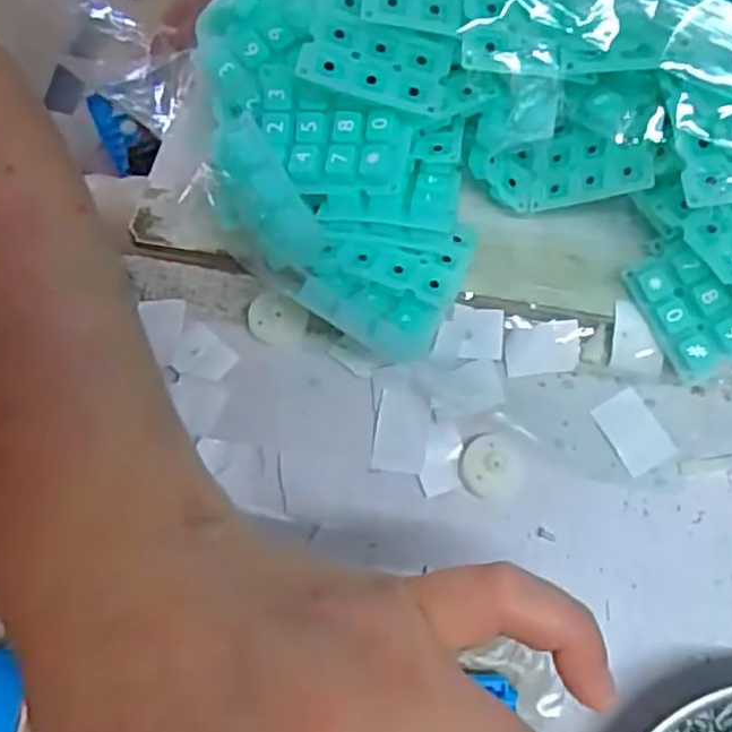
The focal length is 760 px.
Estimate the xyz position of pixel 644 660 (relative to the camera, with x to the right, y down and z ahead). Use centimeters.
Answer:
(9.5, 9.9, 26.0)

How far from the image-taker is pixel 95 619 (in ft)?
0.594

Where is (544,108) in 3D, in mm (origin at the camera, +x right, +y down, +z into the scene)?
(66, -96, 270)

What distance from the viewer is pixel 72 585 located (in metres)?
0.186

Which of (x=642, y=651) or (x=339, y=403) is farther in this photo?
(x=339, y=403)

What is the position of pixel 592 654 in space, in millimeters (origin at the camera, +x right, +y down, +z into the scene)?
(53, 67, 179)

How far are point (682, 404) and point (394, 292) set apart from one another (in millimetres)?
119

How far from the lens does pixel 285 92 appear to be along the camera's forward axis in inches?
10.94

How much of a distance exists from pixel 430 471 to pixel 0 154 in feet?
0.578

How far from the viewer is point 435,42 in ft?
0.854

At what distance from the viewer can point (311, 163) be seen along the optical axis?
0.895 ft

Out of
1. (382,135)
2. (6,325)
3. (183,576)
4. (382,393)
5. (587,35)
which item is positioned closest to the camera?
(183,576)

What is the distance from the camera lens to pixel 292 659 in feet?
0.557

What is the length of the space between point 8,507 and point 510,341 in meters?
0.179

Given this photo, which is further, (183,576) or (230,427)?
(230,427)

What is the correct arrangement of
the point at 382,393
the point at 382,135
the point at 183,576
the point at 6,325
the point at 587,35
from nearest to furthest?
the point at 183,576, the point at 6,325, the point at 587,35, the point at 382,135, the point at 382,393

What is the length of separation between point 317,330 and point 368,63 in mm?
107

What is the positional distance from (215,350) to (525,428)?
0.413 feet

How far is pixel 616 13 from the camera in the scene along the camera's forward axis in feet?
0.774

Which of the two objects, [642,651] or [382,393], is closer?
[642,651]

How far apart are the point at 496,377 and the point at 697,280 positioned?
0.084 metres

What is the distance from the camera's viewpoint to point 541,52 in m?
0.249

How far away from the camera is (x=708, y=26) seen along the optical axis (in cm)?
22.8
